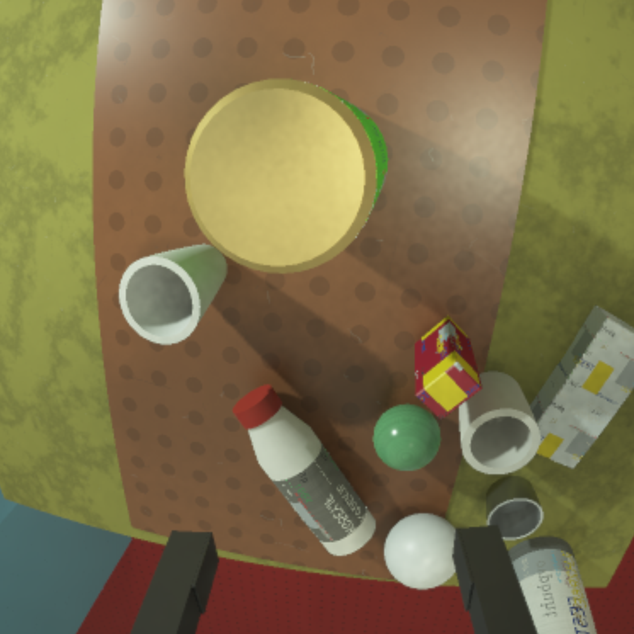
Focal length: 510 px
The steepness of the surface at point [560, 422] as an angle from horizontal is 0°.
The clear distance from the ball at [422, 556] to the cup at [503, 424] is 6.9 cm.
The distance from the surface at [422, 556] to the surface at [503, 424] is 10.5 cm.
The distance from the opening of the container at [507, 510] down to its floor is 2.5 cm.
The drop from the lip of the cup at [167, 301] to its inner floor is 6.5 cm.
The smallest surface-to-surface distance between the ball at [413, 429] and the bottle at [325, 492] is 3.3 cm.
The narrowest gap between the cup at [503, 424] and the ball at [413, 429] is 1.3 cm.
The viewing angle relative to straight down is 23°.
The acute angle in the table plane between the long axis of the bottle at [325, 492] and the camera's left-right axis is 59°.
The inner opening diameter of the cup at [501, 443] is 3.6 cm.
